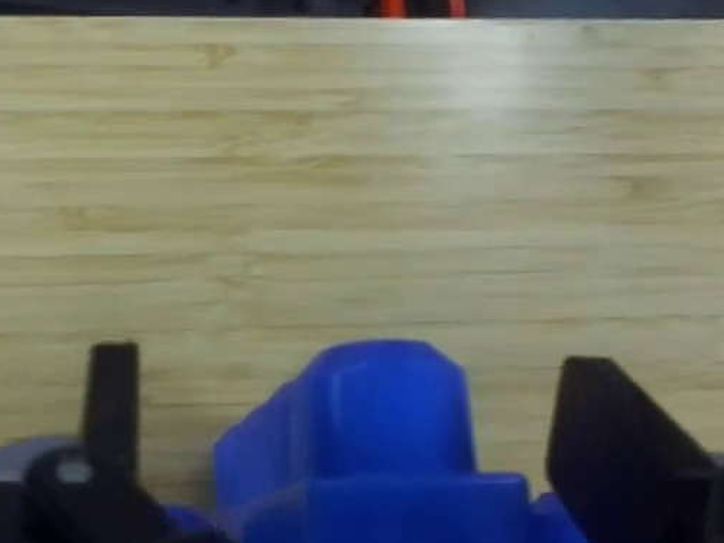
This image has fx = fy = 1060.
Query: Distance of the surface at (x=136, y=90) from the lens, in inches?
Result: 11.4 inches or so.
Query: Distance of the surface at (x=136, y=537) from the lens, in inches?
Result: 4.0 inches or so.
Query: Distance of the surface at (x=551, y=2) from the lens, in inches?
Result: 16.9 inches or so.
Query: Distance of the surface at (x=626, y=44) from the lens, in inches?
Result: 13.3 inches or so.
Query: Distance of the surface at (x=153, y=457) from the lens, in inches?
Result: 10.5 inches or so.
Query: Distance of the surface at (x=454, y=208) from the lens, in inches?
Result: 12.2 inches or so.
